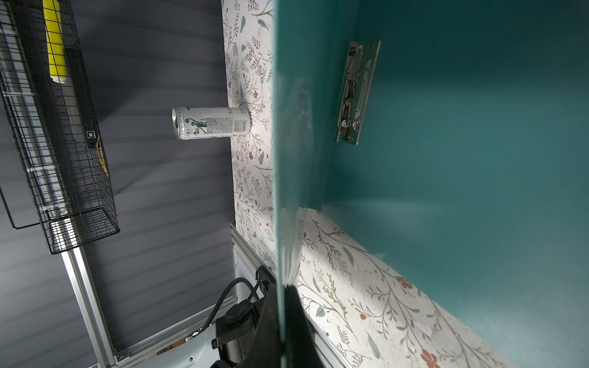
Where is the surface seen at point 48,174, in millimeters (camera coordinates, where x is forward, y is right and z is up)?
(403, -459, 10)

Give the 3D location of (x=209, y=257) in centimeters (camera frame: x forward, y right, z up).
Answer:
(67.3, -24.1, -23.7)

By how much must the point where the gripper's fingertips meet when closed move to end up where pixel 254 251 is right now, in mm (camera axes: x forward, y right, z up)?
(462, -79, -130)

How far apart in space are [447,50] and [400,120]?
0.185 feet

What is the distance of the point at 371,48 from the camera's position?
0.671 feet

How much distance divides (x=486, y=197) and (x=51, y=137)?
2.155 feet

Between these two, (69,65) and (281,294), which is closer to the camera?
(281,294)

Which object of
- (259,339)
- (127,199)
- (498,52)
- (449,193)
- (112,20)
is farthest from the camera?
(127,199)

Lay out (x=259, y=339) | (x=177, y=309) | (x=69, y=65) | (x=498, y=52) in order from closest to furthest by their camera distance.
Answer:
(x=259, y=339) < (x=498, y=52) < (x=69, y=65) < (x=177, y=309)

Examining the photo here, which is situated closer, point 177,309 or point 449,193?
point 449,193

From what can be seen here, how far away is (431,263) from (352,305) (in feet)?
0.455

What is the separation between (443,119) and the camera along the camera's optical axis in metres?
0.166

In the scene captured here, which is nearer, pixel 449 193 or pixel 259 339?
pixel 259 339

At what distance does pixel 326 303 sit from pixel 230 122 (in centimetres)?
35.5

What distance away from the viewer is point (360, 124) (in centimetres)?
22.8

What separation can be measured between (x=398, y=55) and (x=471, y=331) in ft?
0.762

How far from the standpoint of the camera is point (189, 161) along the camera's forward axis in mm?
566

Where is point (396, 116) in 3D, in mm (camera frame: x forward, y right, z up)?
(196, 107, 57)

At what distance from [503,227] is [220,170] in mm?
589

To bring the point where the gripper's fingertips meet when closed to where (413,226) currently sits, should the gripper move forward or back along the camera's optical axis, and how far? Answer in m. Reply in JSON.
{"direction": "forward", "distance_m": 0.105}

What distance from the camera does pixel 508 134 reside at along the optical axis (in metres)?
0.138

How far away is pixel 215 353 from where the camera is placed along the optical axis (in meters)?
0.350

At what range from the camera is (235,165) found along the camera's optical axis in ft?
1.860

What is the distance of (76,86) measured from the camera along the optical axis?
30.6 cm

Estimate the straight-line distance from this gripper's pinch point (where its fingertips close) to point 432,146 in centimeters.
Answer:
16.9

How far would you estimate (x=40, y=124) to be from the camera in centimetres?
38.0

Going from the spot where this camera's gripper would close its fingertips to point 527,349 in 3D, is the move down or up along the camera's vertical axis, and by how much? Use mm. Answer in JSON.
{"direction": "down", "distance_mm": 63}
